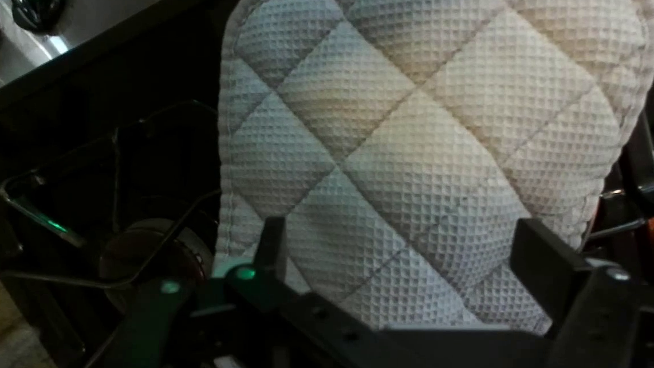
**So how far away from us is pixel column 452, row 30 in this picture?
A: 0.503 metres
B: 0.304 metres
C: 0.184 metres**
C

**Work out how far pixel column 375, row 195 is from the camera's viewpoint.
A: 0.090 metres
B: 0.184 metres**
B

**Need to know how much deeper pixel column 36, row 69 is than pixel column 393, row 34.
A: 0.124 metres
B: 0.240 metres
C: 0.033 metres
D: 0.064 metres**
A

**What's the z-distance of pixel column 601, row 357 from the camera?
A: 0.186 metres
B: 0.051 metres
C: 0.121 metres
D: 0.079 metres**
D

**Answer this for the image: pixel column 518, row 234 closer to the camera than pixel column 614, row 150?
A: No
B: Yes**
B

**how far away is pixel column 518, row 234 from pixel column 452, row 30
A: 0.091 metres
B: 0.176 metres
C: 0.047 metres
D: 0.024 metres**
A

